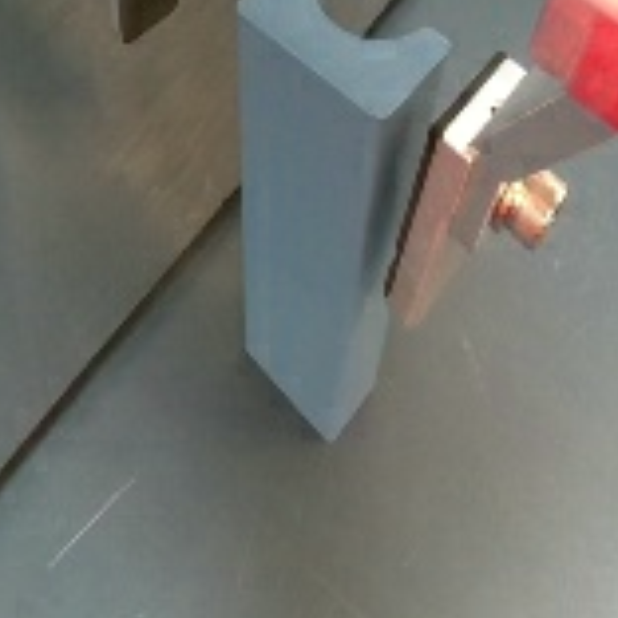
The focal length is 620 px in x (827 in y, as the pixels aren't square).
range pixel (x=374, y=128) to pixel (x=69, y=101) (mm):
113
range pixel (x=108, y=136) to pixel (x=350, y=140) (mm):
104
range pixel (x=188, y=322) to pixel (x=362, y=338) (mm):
68
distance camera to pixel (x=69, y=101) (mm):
184
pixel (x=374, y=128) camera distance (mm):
114
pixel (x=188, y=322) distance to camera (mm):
209
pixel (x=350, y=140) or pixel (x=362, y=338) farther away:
pixel (x=362, y=338)
